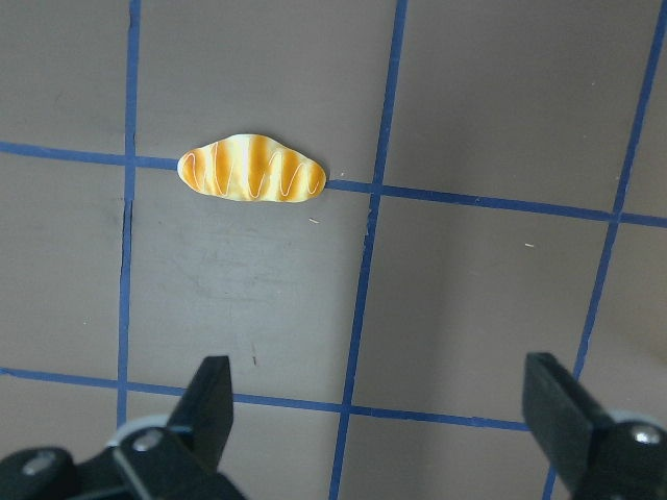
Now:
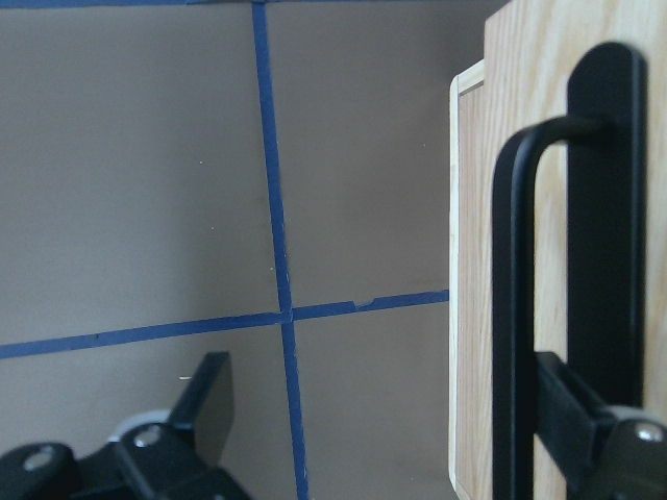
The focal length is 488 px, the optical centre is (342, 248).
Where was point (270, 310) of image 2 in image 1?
[604, 210]
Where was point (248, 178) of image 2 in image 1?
[623, 103]
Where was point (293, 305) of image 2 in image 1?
[623, 210]
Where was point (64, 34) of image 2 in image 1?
out of view
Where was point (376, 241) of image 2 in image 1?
out of view
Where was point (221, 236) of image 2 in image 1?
[588, 145]
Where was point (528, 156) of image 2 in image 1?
out of view
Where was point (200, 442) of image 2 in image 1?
on the gripper
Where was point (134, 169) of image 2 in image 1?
[543, 79]
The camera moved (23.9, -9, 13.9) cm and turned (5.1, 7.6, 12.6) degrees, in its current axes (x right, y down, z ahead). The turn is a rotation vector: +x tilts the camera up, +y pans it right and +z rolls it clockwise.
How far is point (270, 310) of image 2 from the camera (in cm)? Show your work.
Match in image 1: (604, 210)
Lens distortion: small
With the camera's turn undone = (604, 210) rotated by (-5.1, -7.6, -12.6) degrees = (516, 208)
Shift in x = 516 - 270 = 246 px
Pixels from centre = 516 - 342 = 174 px
Depth = (focal length * move right - pixels from centre * move ahead) / shift = (488 * 23.9 - 174 * 13.9) / 246 = (11663.2 - 2418.6) / 246 = 9244.6 / 246 = 37.6 cm
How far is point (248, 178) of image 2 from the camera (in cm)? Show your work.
Match in image 1: (623, 103)
Lens distortion: small
With the camera's turn undone = (623, 103) rotated by (-5.1, -7.6, -12.6) degrees = (507, 110)
Shift in x = 507 - 248 = 259 px
Pixels from centre = 507 - 342 = 165 px
Depth = (focal length * move right - pixels from centre * move ahead) / shift = (488 * 23.9 - 165 * 13.9) / 259 = (11663.2 - 2293.5) / 259 = 9369.7 / 259 = 36.2 cm
